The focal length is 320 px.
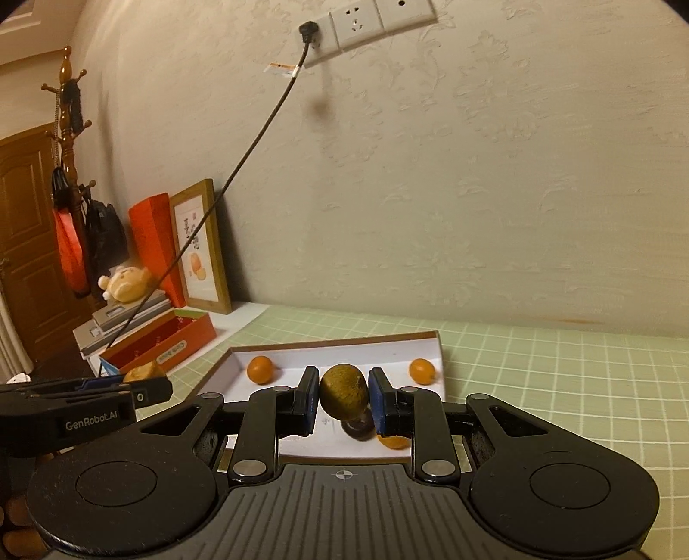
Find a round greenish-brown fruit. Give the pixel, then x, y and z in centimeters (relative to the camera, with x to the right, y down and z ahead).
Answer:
(343,394), at (0.0, 3.6, 11.6)

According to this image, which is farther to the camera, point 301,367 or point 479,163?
point 301,367

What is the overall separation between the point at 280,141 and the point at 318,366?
0.443 metres

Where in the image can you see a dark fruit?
[357,428]

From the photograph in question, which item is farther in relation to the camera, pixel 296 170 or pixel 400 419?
pixel 296 170

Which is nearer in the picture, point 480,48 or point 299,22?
point 480,48

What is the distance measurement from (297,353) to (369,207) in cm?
27.6

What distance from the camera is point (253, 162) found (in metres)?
0.652

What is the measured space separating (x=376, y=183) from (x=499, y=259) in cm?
23.8

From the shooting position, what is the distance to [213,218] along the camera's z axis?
0.741m

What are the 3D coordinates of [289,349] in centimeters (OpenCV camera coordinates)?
(-8.3, 8.0, 48.2)

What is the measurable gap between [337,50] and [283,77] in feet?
0.450

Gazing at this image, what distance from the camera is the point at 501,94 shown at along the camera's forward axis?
346mm

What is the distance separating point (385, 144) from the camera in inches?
18.95

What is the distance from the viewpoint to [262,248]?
2.456 feet

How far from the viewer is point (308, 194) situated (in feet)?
1.999

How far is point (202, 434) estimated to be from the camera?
2.70 inches

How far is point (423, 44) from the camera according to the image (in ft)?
1.202

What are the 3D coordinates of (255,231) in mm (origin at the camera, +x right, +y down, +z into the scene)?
(-211, -155, 739)
